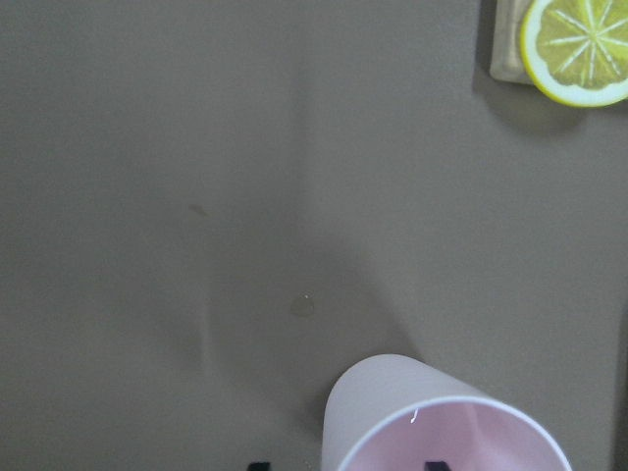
Q1. Tell me the distance from the viewpoint to the cup located at [443, 428]. Report lengths in cm.
A1. Somewhere near 21.3 cm.

Q2. If I'm looking through this camera, how far away is the spot at [165, 129] (cm)?
A2. That's 20.0 cm.

Q3. Could you estimate how far the spot at [393, 64] is from the camera (cm)?
A3. Close to 20.9 cm.

Q4. Estimate depth: the spot at [414, 456]. Report lengths in cm.
A4. 21.2 cm.

Q5. From the camera, how far is the spot at [108, 165] (cm)?
A5. I'd estimate 19.8 cm.

